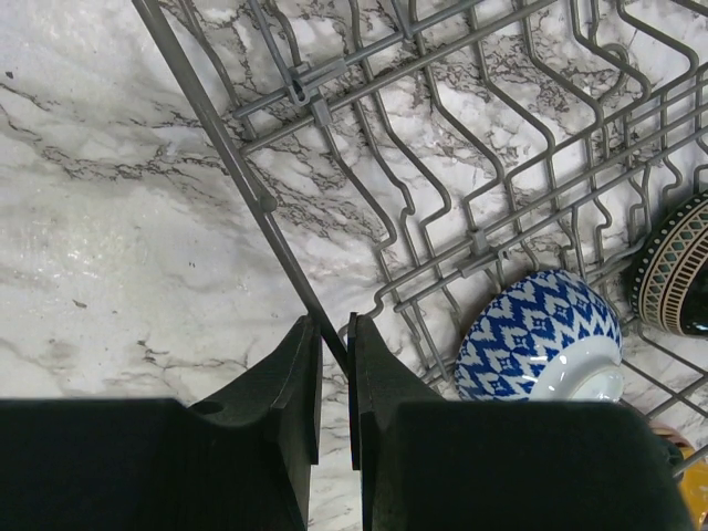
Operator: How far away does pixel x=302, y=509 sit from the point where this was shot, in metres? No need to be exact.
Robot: The depth is 0.10 metres.
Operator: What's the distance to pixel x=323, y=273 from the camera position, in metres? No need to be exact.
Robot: That's 0.23 metres.
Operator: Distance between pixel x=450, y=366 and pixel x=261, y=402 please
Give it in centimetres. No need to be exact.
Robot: It's about 24 centimetres.
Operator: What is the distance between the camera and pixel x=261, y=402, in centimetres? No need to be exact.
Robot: It's 8 centimetres away.
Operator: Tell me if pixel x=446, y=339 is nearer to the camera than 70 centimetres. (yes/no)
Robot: Yes.
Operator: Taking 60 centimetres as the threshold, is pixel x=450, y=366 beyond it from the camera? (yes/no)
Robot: No.
